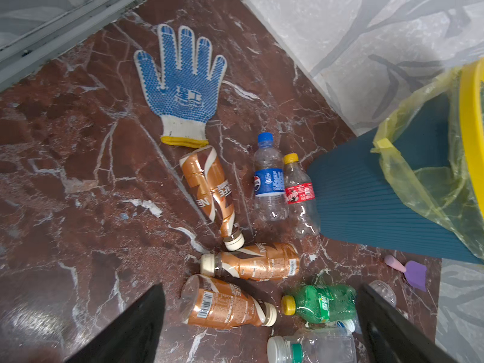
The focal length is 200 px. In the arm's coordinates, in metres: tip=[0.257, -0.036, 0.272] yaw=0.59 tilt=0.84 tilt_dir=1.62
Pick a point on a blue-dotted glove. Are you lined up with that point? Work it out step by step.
Blue-dotted glove: pixel (181, 97)
Spot straight below the gripper: (171, 251)
Offset right in the picture: about -0.006 m, ignoring height (the point only appears right of the landing spot because of the viewpoint)
Offset up in the picture: about 0.244 m
Picture right, in the arm's axes = (cos(yaw), sin(yaw)) = (cos(0.59), sin(0.59)) = (0.831, 0.556)
Picture up, in the arm's axes = (-sin(yaw), cos(yaw)) = (-0.556, 0.831)
Move = offset right * picture right + offset up * picture up = -0.006 * (0.831, 0.556) + 0.244 * (-0.556, 0.831) = (-0.141, 0.199) m
Goal = tip + move = (0.257, -0.036) + (-0.141, 0.199) = (0.116, 0.163) m
Distance to move = sqrt((-0.141)^2 + 0.199^2) = 0.244 m
Lined up (within 0.02 m)? 0.244 >= 0.02, so no
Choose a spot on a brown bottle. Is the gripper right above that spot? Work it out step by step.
Brown bottle: pixel (215, 304)
Spot straight below the gripper: (171, 251)
Offset right in the picture: about 0.053 m
Offset up in the picture: about -0.063 m
Picture right, in the arm's axes = (cos(yaw), sin(yaw)) = (cos(0.59), sin(0.59)) = (0.831, 0.556)
Picture up, in the arm's axes = (-sin(yaw), cos(yaw)) = (-0.556, 0.831)
Move = offset right * picture right + offset up * picture up = 0.053 * (0.831, 0.556) + (-0.063) * (-0.556, 0.831) = (0.079, -0.023) m
Goal = tip + move = (0.257, -0.036) + (0.079, -0.023) = (0.336, -0.059) m
Distance to move = sqrt(0.079^2 + (-0.023)^2) = 0.082 m
Lined up (within 0.02 m)? 0.082 >= 0.02, so no
